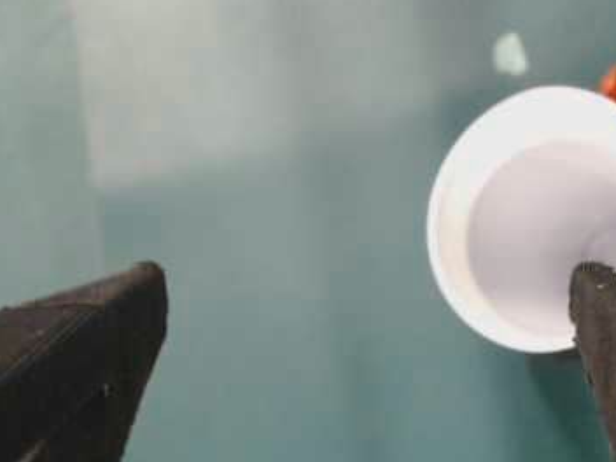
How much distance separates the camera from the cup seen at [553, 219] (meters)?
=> 0.390
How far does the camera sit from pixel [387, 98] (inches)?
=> 17.8
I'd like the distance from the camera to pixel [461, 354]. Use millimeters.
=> 416
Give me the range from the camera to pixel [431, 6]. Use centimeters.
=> 45.8
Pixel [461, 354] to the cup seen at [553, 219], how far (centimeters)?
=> 6.5
